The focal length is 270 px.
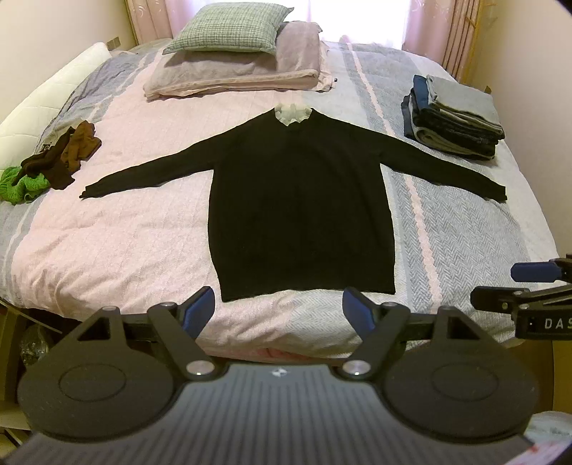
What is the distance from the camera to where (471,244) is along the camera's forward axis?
1.637ft

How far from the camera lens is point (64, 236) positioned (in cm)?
56.6

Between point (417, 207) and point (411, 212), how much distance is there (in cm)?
2.4

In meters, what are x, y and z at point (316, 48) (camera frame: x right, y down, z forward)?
(0.135, -0.706, 0.842)

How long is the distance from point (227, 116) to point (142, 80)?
72.0 centimetres

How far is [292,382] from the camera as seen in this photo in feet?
0.19

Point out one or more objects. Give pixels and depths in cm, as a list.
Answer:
- sweater [300, 211]: 57.6 cm

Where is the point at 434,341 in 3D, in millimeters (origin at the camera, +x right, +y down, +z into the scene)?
(47, 33, 66)

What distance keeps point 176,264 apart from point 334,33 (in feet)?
6.63

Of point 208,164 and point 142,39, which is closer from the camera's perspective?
point 208,164

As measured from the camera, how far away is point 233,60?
0.86m

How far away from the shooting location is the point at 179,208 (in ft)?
1.97

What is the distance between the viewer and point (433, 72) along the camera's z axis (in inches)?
38.82

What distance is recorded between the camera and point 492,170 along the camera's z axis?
63.5cm

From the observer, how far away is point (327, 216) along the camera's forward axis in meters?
0.57

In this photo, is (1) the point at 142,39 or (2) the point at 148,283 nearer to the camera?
(2) the point at 148,283

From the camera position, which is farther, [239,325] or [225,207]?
[225,207]

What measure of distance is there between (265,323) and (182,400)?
1.397 ft
